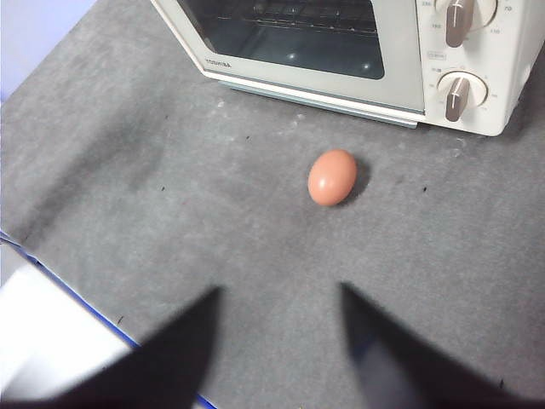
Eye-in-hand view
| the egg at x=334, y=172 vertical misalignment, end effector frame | Down 1 in. |
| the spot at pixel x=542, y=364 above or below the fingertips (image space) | Below. |
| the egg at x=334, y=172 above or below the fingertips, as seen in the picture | Above. |
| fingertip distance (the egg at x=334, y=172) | 9 in. |
